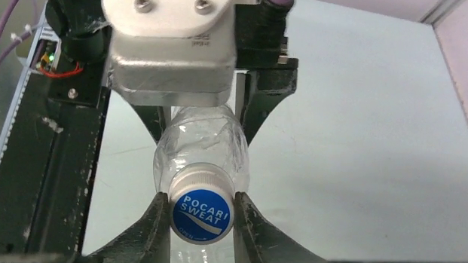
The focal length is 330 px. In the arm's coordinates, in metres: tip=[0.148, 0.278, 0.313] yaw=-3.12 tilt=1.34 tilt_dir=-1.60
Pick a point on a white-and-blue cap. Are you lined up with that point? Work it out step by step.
White-and-blue cap: pixel (203, 216)
Where the gripper would land, going straight down: (203, 199)
Gap right in the image ≈ -0.003 m
Gap up in the image ≈ -0.012 m
Image right, in the arm's axes = (cos(yaw), sin(yaw)) = (cos(-3.12), sin(-3.12)) = (-1.000, -0.022)
Image up, in the arm's axes = (-sin(yaw), cos(yaw)) = (0.022, -1.000)
Move = gap right × image right + gap up × image up = -0.003 × (-1.000, -0.022) + (-0.012) × (0.022, -1.000) = (0.003, 0.012) m
New position = tip + move = (0.148, 0.278) + (0.003, 0.012) = (0.151, 0.290) m
Distance to move = √(0.003² + 0.012²) = 0.012 m
Lined up (within 0.02 m)? 0.012 < 0.02, so yes
